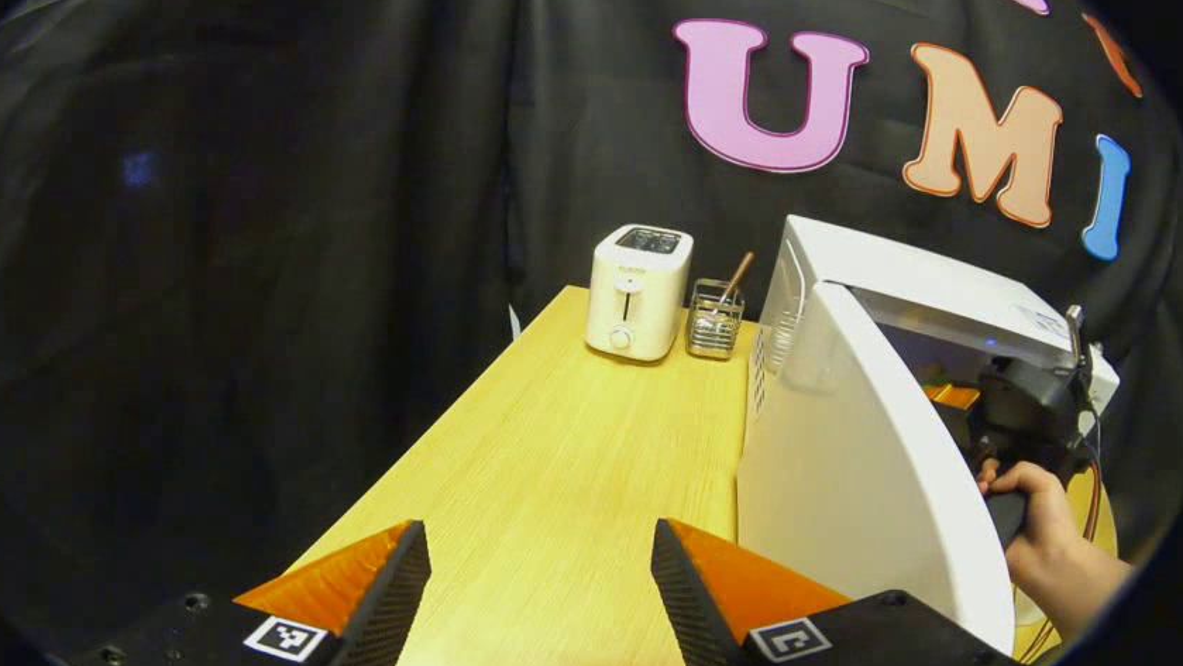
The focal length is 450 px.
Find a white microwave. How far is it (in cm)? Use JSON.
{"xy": [920, 288], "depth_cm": 30.8}
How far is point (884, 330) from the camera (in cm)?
30.4
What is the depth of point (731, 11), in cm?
54.6
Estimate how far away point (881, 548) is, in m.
0.14
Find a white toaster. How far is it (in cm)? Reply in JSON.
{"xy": [638, 291], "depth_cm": 59.2}
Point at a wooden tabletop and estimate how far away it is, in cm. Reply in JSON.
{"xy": [560, 479], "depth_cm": 42.7}
